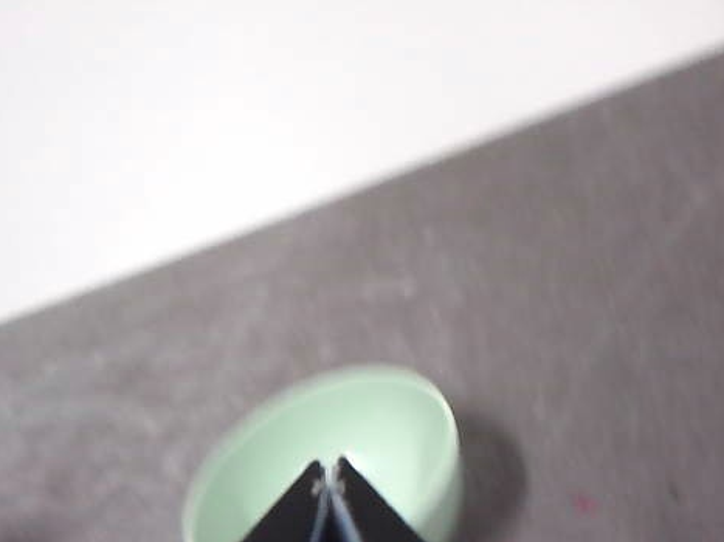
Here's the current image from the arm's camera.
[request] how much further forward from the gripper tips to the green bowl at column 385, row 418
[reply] 21.6 cm
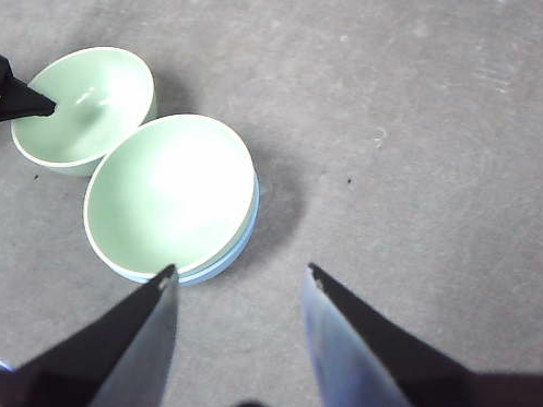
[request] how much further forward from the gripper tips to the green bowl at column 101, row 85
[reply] 39.0 cm
